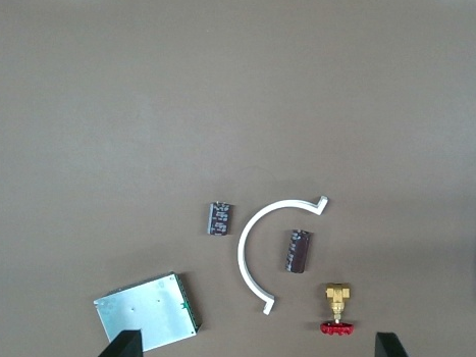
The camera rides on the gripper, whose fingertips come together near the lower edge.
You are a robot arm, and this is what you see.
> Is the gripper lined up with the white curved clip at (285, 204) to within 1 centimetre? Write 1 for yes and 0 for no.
0
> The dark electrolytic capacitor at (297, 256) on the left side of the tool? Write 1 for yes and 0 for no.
0
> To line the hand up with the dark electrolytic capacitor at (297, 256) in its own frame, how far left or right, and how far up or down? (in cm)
right by 3.0 centimetres, down by 5.3 centimetres
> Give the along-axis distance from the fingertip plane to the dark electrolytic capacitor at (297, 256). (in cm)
42.4 centimetres
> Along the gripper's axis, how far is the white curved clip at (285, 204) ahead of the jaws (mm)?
429 millimetres
